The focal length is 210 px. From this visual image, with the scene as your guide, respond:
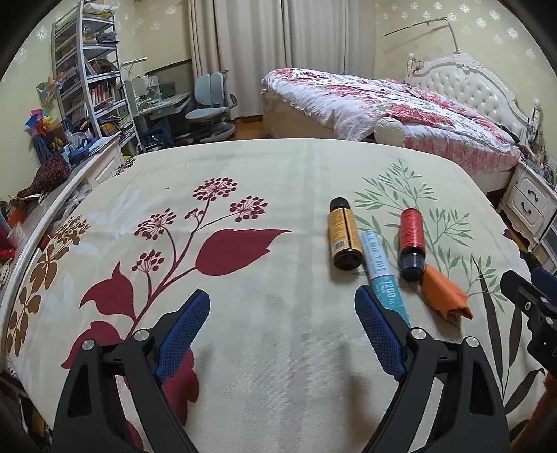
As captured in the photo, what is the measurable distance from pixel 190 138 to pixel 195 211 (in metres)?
2.33

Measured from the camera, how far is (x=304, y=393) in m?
0.10

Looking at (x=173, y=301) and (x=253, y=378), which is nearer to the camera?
(x=253, y=378)

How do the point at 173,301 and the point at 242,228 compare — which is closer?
the point at 173,301

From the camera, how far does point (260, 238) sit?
0.19 m

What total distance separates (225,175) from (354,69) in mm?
3169

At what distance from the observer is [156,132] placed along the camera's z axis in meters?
1.55

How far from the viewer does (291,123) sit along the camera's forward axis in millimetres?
1166

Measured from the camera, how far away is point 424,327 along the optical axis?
119 mm

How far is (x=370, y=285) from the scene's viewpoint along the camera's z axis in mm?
150

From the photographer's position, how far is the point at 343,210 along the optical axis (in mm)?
179

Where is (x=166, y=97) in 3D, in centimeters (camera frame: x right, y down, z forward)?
(-139.2, -168.3, 196.0)

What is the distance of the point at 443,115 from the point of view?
66.7 cm

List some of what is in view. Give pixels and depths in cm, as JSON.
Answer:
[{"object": "orange folded scrap", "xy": [444, 297], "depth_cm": 11.7}, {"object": "red bottle", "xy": [411, 240], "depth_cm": 15.2}, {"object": "gold bottle", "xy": [343, 239], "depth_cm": 15.6}, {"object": "teal tube", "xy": [381, 272], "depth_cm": 14.6}, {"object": "bench", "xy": [278, 194], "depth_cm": 23.8}]

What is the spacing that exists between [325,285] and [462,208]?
0.24 m

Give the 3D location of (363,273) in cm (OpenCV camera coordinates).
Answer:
(6.7, 3.1, 15.8)

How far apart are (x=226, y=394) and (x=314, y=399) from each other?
53 mm
